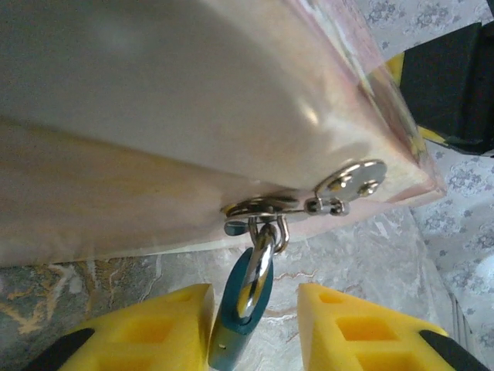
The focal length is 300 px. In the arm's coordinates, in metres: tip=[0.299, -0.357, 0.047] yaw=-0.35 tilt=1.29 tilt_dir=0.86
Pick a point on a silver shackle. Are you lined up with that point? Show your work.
Silver shackle: pixel (258, 267)
Spot straight below the gripper: (189, 317)
Error right in the image ≈ -0.018 m (measured parallel to the ground, though from here the point appears right of the landing spot)
Error up in the image ≈ 0.001 m
Image right, in the arm's axes = (cos(yaw), sin(yaw)) = (cos(-0.35), sin(-0.35)) = (0.939, -0.343)
Image up, in the arm's axes = (-sin(yaw), cos(yaw)) = (0.343, 0.939)
Move = error right · image right + error up · image up = -0.018 · (0.939, -0.343) + 0.001 · (0.343, 0.939) = (-0.017, 0.007) m
New position = tip + move = (0.299, -0.357) + (-0.017, 0.007) = (0.282, -0.350) m
Distance to move = √((-0.017)² + 0.007²) = 0.018 m
Lined up (within 0.02 m)? 0.018 < 0.02, so yes
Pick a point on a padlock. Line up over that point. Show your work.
Padlock: pixel (230, 340)
Spot straight below the gripper: (189, 317)
Error right in the image ≈ -0.009 m (measured parallel to the ground, though from here the point appears right of the landing spot)
Error up in the image ≈ -0.012 m
Image right, in the arm's axes = (cos(yaw), sin(yaw)) = (cos(-0.35), sin(-0.35)) = (0.939, -0.343)
Image up, in the arm's axes = (-sin(yaw), cos(yaw)) = (0.343, 0.939)
Move = error right · image right + error up · image up = -0.009 · (0.939, -0.343) + (-0.012) · (0.343, 0.939) = (-0.013, -0.008) m
New position = tip + move = (0.299, -0.357) + (-0.013, -0.008) = (0.286, -0.365) m
Distance to move = √((-0.013)² + (-0.008)²) = 0.015 m
Lined up before moving (within 0.02 m)? 0.015 < 0.02, so yes
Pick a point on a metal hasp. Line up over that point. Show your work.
Metal hasp: pixel (258, 209)
Spot straight below the gripper: (189, 317)
Error right in the image ≈ -0.023 m (measured parallel to the ground, though from here the point appears right of the landing spot)
Error up in the image ≈ 0.013 m
Image right, in the arm's axes = (cos(yaw), sin(yaw)) = (cos(-0.35), sin(-0.35)) = (0.939, -0.343)
Image up, in the arm's axes = (-sin(yaw), cos(yaw)) = (0.343, 0.939)
Move = error right · image right + error up · image up = -0.023 · (0.939, -0.343) + 0.013 · (0.343, 0.939) = (-0.017, 0.020) m
New position = tip + move = (0.299, -0.357) + (-0.017, 0.020) = (0.282, -0.337) m
Distance to move = √((-0.017)² + 0.020²) = 0.026 m
Lined up before moving (within 0.02 m)? 0.026 ≥ 0.02, so no
